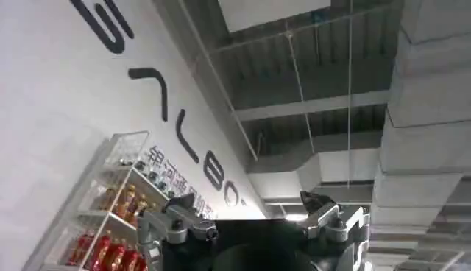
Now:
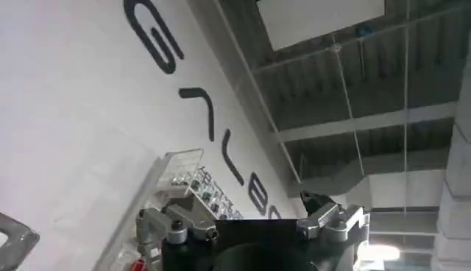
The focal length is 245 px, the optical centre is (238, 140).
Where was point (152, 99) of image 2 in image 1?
[97, 75]
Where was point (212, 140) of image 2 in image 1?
[165, 120]
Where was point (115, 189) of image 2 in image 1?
[56, 173]
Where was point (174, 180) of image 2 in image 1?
[121, 160]
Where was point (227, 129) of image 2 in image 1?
[182, 109]
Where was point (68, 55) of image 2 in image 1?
out of view
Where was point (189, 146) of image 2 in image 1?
[141, 126]
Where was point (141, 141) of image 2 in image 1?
[86, 120]
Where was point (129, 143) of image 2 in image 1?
[71, 123]
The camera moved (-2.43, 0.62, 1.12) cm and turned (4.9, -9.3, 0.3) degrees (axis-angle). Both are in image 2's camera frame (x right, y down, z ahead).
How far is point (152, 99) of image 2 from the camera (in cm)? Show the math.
Match in image 1: (97, 75)
Lens distortion: small
Without the rotation = (97, 75) rotated by (-4.9, 9.3, -0.3) degrees = (147, 101)
Shift in x = 147 - 152 = -5 px, too small to triangulate
Estimated depth ~ 89.2 cm
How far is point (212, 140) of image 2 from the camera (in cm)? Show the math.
Match in image 1: (165, 120)
Lens distortion: small
Without the rotation = (165, 120) rotated by (-4.9, 9.3, -0.3) degrees = (207, 142)
Shift in x = 207 - 212 = -5 px, too small to triangulate
Estimated depth ~ 120.3 cm
